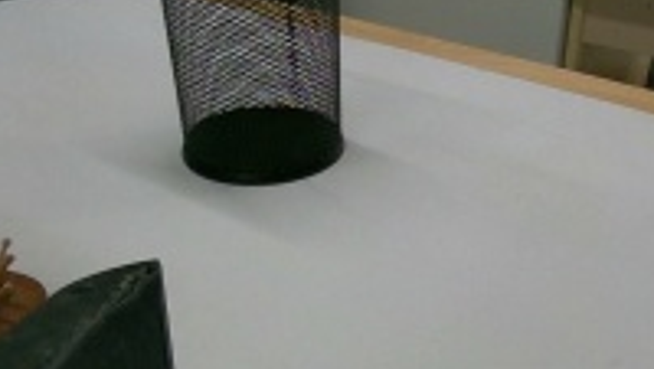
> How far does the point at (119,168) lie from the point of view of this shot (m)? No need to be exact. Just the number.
0.37
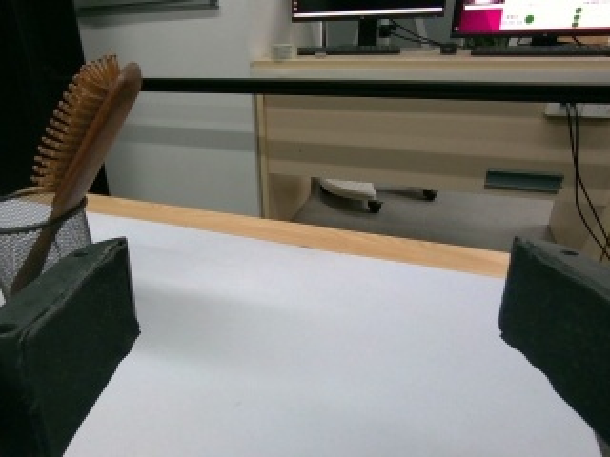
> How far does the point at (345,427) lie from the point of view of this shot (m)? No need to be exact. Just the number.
0.26
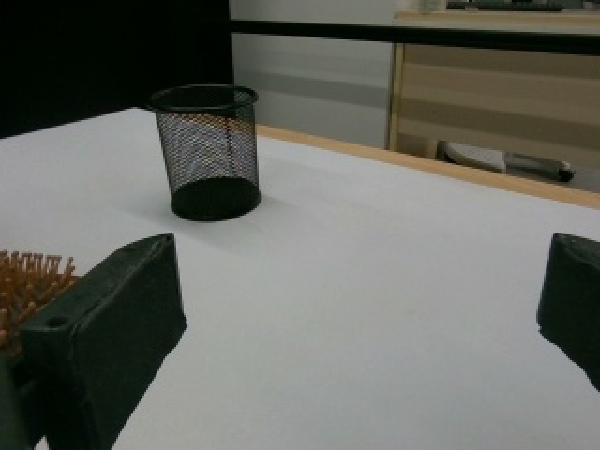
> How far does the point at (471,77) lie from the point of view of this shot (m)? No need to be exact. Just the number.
1.29
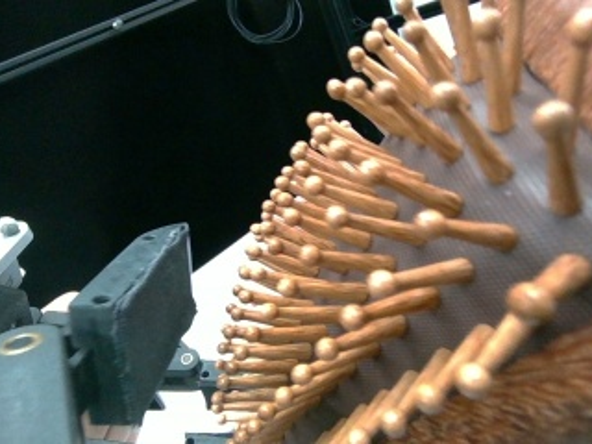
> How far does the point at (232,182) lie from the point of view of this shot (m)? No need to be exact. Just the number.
1.41
